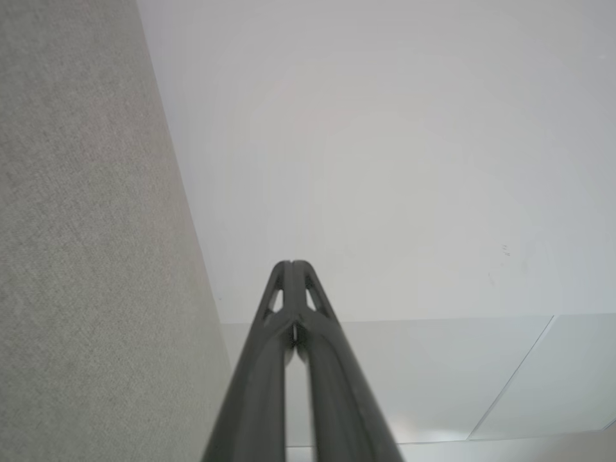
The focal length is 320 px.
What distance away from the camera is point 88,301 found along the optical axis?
198 millimetres

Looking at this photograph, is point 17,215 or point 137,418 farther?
point 137,418

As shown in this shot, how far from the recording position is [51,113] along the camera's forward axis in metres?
0.170

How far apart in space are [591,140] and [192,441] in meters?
0.711

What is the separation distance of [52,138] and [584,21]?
606 millimetres

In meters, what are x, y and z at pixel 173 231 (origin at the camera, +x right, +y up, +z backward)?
(-0.151, 0.000, -0.342)

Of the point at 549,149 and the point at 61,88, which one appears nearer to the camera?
the point at 61,88

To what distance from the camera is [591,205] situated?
0.559m

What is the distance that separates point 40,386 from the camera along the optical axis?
160 mm

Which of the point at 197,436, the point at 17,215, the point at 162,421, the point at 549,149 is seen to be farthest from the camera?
the point at 549,149

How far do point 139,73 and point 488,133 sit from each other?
0.500 metres

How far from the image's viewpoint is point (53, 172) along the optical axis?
0.171 m

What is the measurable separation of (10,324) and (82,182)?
0.095 metres

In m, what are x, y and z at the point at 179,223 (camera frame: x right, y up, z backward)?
(-0.153, 0.009, -0.365)

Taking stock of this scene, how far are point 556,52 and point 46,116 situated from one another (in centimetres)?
58.2

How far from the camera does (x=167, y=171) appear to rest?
33.7 centimetres

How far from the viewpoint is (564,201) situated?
55.5 centimetres

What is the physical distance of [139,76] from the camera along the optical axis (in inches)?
11.24

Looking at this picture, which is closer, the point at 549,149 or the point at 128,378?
the point at 128,378

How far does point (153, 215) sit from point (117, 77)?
124mm

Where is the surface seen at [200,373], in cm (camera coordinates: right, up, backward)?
(-14.1, -18.5, -40.4)

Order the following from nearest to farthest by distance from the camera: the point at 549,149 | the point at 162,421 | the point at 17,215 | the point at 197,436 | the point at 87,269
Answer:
the point at 17,215, the point at 87,269, the point at 162,421, the point at 197,436, the point at 549,149

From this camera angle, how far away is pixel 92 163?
207 mm
